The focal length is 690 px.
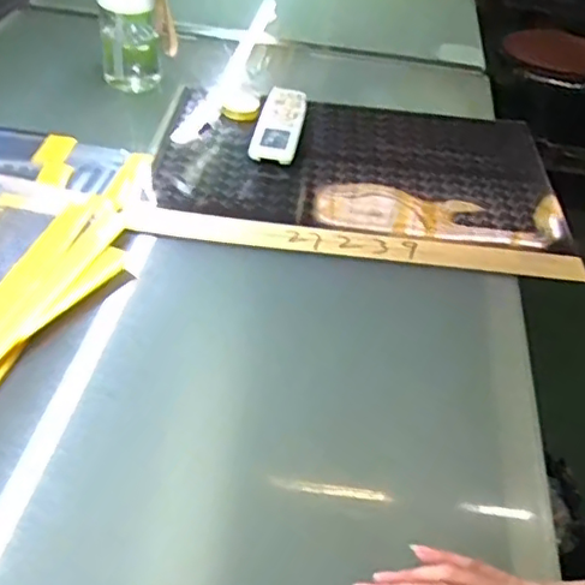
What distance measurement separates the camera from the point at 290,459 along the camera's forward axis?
636 millimetres

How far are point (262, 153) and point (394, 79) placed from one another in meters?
0.38

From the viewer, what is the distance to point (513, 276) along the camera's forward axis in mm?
740

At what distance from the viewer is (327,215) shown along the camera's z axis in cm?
80.1

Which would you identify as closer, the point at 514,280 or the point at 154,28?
the point at 514,280

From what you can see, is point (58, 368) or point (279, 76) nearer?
point (58, 368)

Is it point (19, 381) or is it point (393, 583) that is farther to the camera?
point (19, 381)

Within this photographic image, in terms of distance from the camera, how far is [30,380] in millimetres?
560

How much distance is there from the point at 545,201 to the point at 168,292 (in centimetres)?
49.0

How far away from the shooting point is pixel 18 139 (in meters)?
0.84

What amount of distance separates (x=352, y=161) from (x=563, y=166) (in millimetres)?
1837

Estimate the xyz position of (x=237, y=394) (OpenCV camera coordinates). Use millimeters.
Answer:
(-52, 97, 647)

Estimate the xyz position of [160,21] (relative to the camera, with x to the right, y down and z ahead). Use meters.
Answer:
(-0.193, -0.397, 1.011)

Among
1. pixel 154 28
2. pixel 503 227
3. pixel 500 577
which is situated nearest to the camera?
pixel 500 577

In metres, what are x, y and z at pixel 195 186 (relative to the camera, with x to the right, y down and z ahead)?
(-0.115, -0.125, 0.815)

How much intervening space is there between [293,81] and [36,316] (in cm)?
74.3

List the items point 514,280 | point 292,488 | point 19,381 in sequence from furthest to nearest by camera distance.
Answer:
1. point 514,280
2. point 292,488
3. point 19,381

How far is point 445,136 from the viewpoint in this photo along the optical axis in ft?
3.15

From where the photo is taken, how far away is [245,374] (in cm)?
64.4

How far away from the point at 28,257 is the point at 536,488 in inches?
19.42

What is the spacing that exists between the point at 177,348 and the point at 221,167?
0.975 ft

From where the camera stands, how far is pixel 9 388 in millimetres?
552

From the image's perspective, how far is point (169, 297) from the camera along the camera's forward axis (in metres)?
0.65
